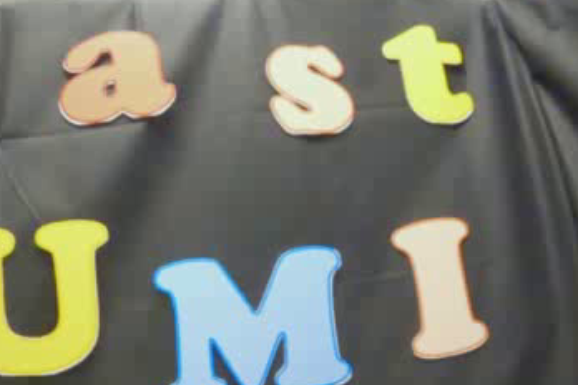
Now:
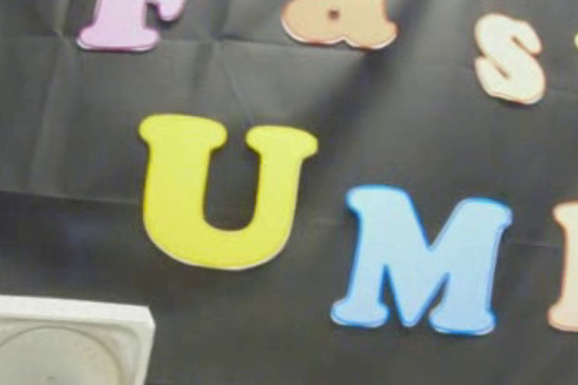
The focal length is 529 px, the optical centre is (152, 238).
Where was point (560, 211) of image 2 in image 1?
[398, 237]
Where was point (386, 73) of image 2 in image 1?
[175, 138]
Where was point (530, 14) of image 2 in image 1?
[326, 35]
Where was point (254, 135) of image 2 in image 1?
[42, 234]
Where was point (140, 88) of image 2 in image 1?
out of view
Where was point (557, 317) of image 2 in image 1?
[422, 347]
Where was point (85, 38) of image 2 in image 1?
out of view
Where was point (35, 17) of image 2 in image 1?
out of view
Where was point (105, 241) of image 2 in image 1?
out of view
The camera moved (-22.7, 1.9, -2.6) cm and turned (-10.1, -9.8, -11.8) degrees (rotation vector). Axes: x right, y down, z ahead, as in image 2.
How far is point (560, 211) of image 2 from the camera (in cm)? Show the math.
Match in image 1: (398, 237)
Lens distortion: too large to triangulate
Depth by eye ≈ 89.1 cm
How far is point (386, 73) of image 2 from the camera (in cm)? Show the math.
Match in image 1: (175, 138)
Lens distortion: too large to triangulate
Depth by eye ≈ 101.0 cm
